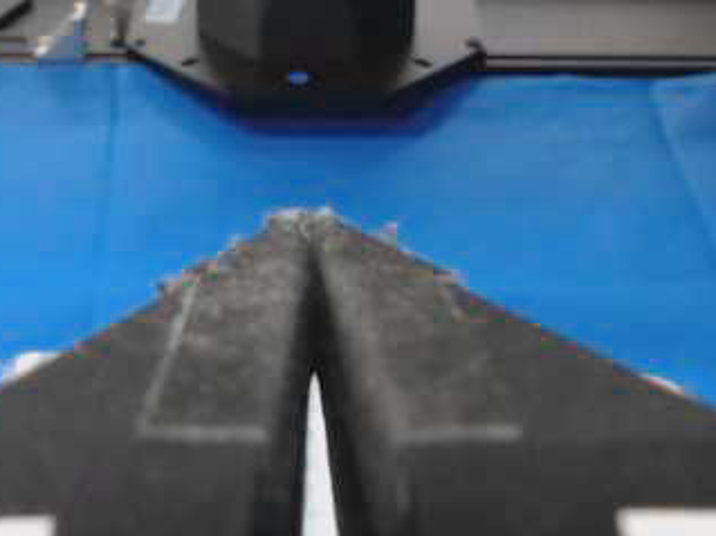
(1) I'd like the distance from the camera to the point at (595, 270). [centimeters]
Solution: approximately 54 cm
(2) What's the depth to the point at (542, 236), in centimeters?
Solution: approximately 56 cm
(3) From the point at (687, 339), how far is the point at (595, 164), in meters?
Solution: approximately 0.12 m
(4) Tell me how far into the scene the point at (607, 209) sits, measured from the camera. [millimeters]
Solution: approximately 574 mm
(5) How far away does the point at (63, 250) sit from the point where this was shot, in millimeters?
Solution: approximately 538 mm
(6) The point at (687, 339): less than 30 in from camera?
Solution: yes
